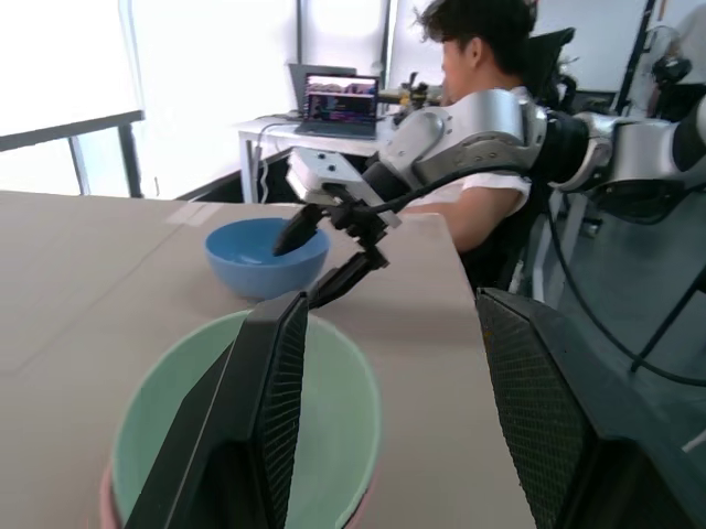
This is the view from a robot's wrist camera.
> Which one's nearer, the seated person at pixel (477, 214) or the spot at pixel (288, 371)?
The spot at pixel (288, 371).
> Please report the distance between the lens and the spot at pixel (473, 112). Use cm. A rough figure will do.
34cm.
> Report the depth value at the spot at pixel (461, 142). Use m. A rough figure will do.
0.34m.
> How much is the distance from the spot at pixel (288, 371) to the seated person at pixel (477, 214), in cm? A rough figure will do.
79cm.
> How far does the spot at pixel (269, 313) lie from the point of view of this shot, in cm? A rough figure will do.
8cm.
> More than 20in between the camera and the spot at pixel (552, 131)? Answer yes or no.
No.
